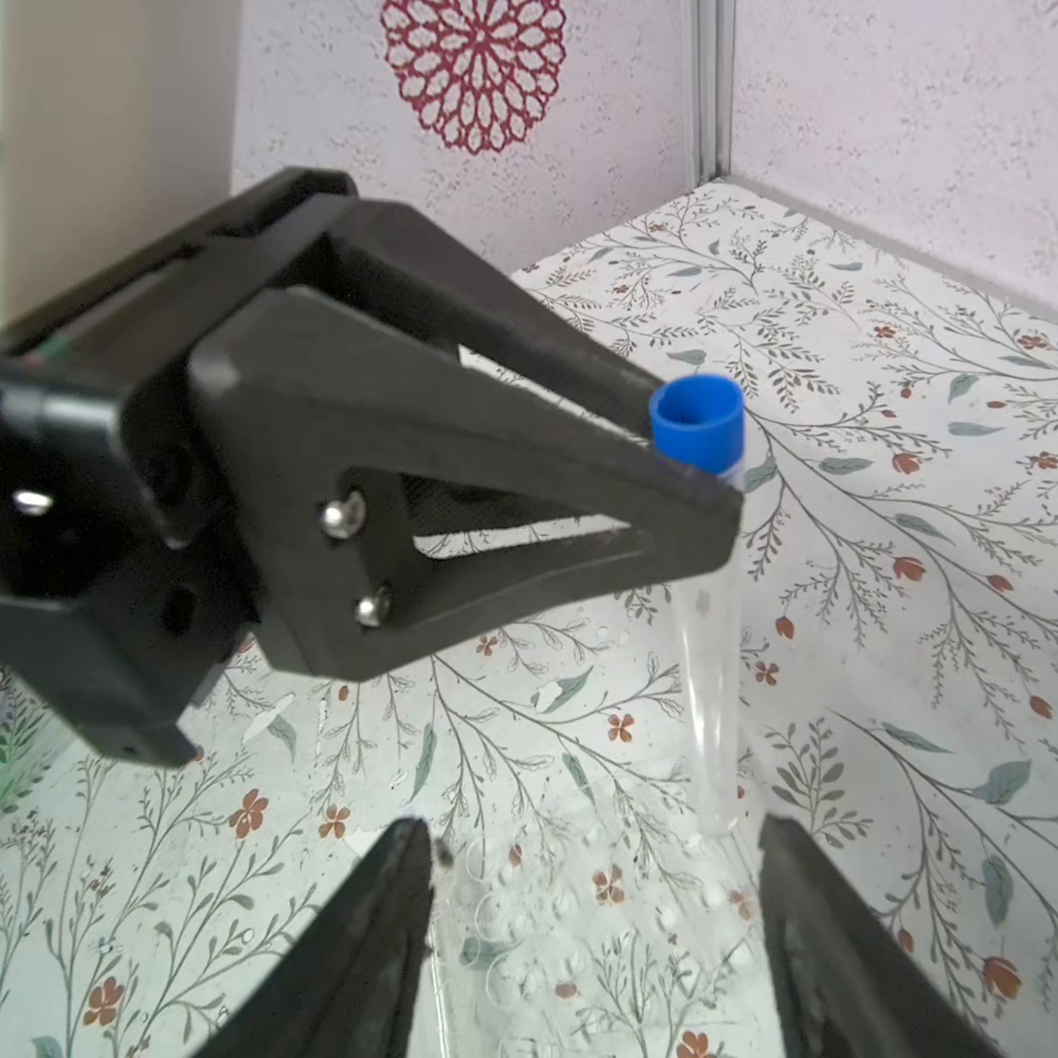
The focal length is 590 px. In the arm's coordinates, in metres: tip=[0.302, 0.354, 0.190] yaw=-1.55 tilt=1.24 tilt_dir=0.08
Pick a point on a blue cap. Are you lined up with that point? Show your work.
Blue cap: at (692, 406)
Going straight down, the gripper lands at: (666, 1002)
Offset right in the picture: about 0.024 m
Offset up in the picture: about 0.056 m
Picture right, in the arm's axes = (cos(yaw), sin(yaw)) = (cos(-1.55), sin(-1.55)) = (0.021, -1.000)
Picture up, in the arm's axes = (-sin(yaw), cos(yaw)) = (1.000, 0.021)
Move = offset right * picture right + offset up * picture up = 0.024 * (0.021, -1.000) + 0.056 * (1.000, 0.021) = (0.057, -0.023) m
Target = tip + move = (0.302, 0.354) + (0.057, -0.023) = (0.359, 0.331) m
Distance to move = sqrt(0.057^2 + (-0.023)^2) = 0.061 m
Lined up (within 0.02 m)? 0.061 >= 0.02, so no
